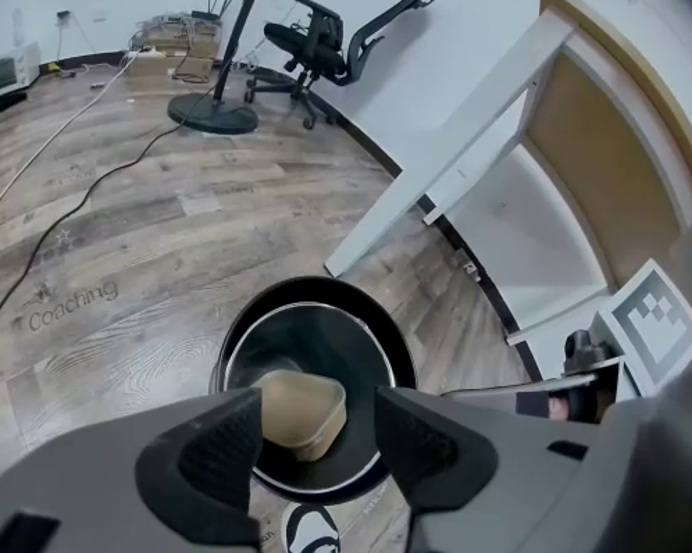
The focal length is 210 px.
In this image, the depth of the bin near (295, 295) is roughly 229 mm.
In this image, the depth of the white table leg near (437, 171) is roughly 350 mm.
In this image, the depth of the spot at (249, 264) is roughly 493 mm.
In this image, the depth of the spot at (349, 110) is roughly 1546 mm.
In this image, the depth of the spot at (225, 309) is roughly 406 mm.
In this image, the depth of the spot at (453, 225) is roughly 1375 mm.
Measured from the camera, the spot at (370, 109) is 1458 mm away.
